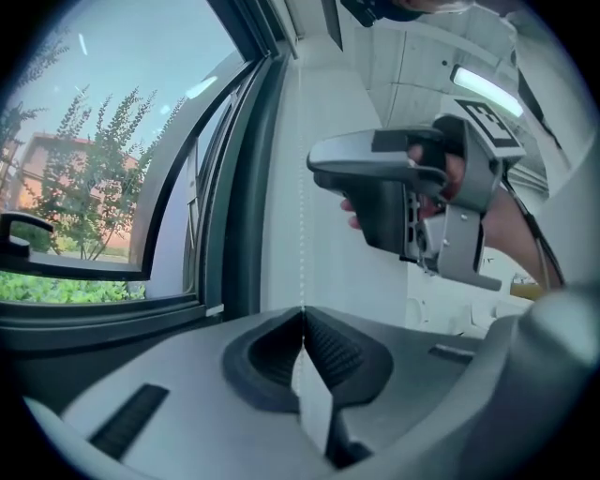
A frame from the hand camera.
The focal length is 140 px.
Looking at this photo, what's the depth of the point at <218, 210>?
A) 0.350 m
B) 0.186 m
C) 0.658 m
B)

depth from camera for the point at <267, 112>
A) 0.381 m
B) 0.251 m
C) 0.580 m
B)

Depth reading at the point at <361, 291>?
A) 0.096 m
B) 0.188 m
B)

The point at <193, 254> and the point at <361, 291>: distance?
A) 0.157 m
B) 0.255 m
B)

Need the closer of the point at <279, 202> and the point at <193, 254> to the camera.
A) the point at <279, 202>
B) the point at <193, 254>
B)

